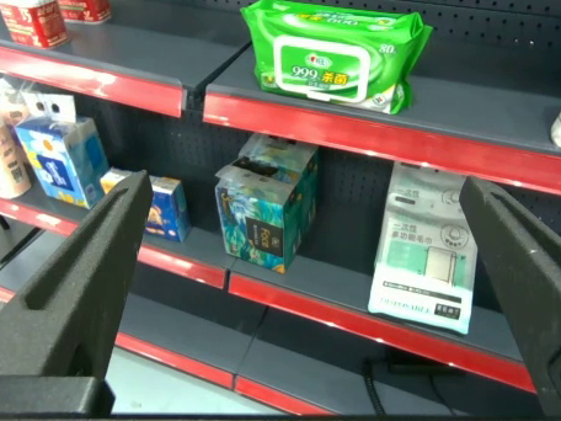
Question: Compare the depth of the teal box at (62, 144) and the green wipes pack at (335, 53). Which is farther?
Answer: I think the teal box.

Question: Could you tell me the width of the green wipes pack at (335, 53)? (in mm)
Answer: Looks like 106 mm.

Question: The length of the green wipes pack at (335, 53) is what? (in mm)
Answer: It's about 187 mm long.

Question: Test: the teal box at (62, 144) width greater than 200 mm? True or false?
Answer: false

